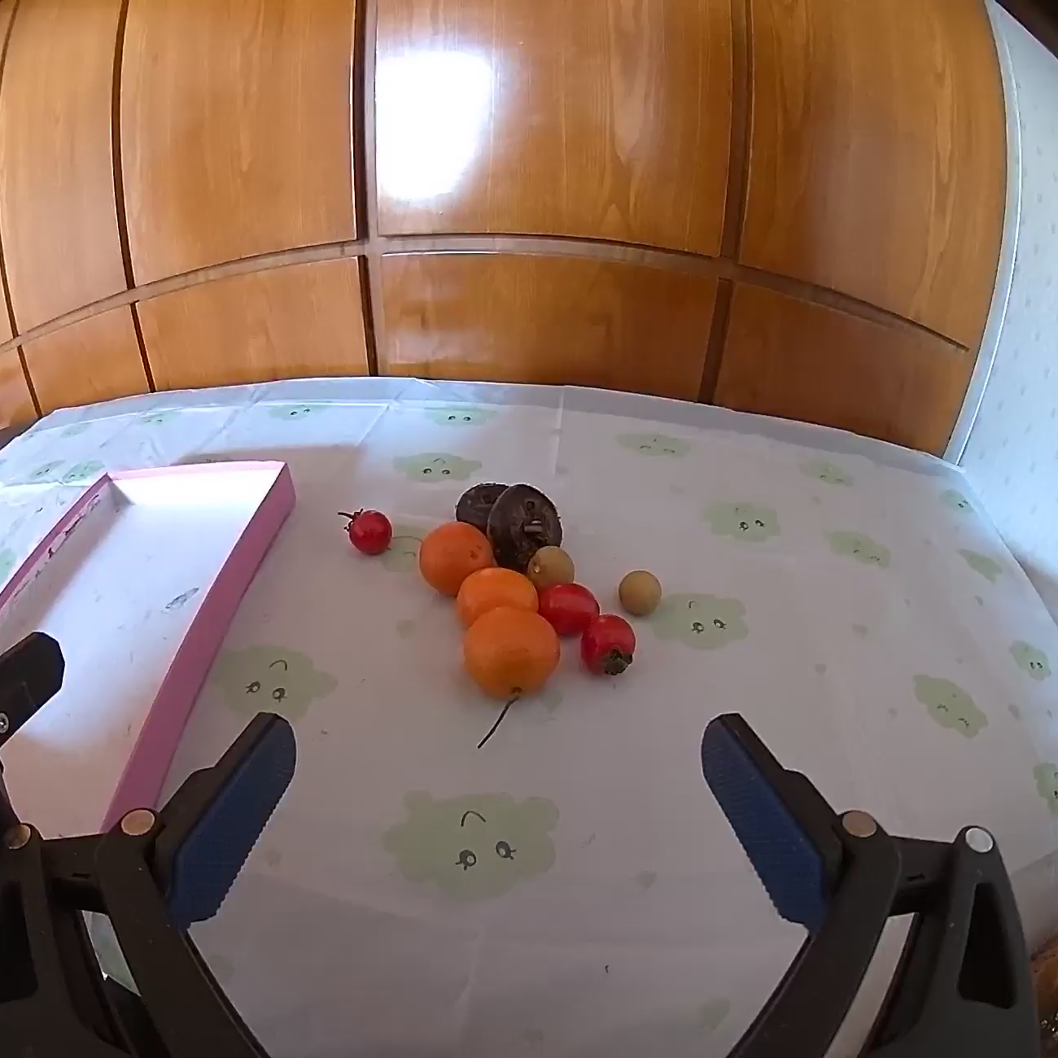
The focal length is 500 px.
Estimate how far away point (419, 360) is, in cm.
53.6
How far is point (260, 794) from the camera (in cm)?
8.5
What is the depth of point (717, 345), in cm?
47.1
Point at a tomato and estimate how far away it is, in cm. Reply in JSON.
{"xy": [370, 526], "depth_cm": 29.3}
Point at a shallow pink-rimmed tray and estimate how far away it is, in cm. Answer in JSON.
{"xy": [239, 504], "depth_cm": 33.0}
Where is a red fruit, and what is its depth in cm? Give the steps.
Position in the image: (605, 640)
Edges: (607, 614), (607, 675)
Size in the image = 675 - 614 = 61 px
Actual size ≈ 2.8 cm
Distance = focal length * actual size / size in the image = 500 * 2.8 / 61 = 23.0 cm
